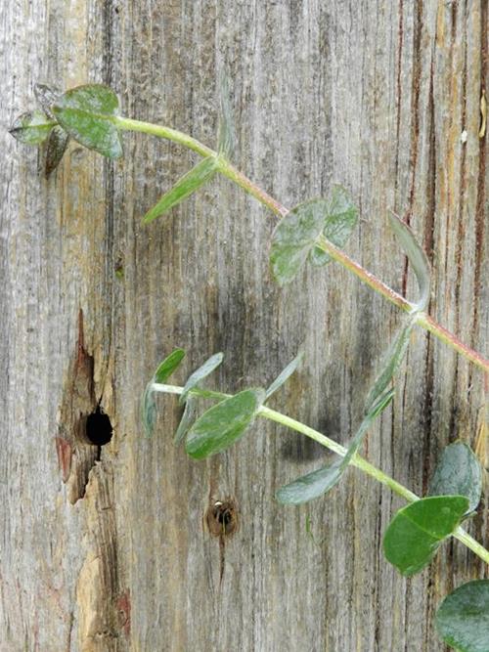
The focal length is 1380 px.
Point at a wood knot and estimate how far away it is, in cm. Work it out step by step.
Location: (222, 517)
Edge pixels: (219, 536), (226, 499)
Size in pixels = √((226 − 219)² + (536 − 499)²) = 38 px
True size ≈ 1.4 cm
Distance from the camera = focal length × true size / size in pixels = 1380 × 1.4 / 38 = 50.8 cm
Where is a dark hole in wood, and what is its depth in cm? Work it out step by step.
Location: (99, 427)
Edge pixels: (97, 406), (100, 445)
Size in pixels = √((100 − 97)² + (445 − 406)²) = 39 px
True size ≈ 1.4 cm
Distance from the camera = focal length × true size / size in pixels = 1380 × 1.4 / 39 = 49.5 cm
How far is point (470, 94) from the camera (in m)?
0.500
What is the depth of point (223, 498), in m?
0.505
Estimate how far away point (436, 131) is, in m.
0.501
